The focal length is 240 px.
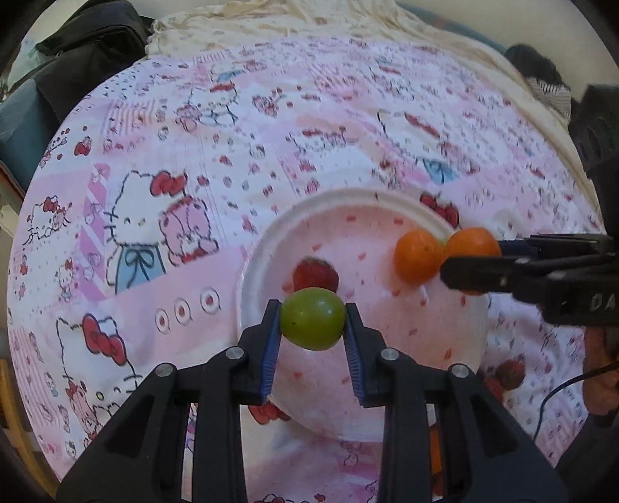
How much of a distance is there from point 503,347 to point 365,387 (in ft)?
0.632

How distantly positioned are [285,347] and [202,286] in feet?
0.237

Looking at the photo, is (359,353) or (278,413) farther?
(278,413)

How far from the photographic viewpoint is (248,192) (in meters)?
0.201

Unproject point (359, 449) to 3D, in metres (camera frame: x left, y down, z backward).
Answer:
(-0.034, 0.139, -0.119)

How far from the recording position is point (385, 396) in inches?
2.51

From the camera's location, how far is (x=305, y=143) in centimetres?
24.3

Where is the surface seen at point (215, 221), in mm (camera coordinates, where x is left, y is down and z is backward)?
(77, -22, -179)

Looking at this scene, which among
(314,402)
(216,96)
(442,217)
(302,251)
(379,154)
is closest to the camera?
(314,402)

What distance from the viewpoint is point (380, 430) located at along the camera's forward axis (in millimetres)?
115

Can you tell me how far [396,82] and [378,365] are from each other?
0.465 m

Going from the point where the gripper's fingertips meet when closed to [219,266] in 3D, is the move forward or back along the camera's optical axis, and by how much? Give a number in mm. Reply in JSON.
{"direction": "forward", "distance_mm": 33}

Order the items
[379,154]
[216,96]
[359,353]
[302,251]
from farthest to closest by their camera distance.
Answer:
[216,96], [379,154], [302,251], [359,353]

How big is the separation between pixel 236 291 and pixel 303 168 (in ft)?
0.426

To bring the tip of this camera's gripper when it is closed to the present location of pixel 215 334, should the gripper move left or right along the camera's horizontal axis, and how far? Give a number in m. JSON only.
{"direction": "left", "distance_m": 0.065}

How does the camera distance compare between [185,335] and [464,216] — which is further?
[464,216]

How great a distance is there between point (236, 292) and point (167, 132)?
0.223m

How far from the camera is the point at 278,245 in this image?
175 mm

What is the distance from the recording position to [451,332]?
0.544ft

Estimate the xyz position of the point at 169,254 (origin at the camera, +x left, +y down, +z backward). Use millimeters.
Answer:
(109, 5, -161)

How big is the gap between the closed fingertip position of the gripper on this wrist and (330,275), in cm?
3.7

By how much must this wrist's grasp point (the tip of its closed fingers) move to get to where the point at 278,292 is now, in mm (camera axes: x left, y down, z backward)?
(23, -3, -37)

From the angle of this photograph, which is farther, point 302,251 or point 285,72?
point 285,72

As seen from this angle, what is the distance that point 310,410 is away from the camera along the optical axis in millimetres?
122

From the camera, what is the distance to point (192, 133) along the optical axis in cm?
23.3

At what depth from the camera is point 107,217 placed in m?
0.165

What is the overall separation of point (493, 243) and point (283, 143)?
0.218 meters
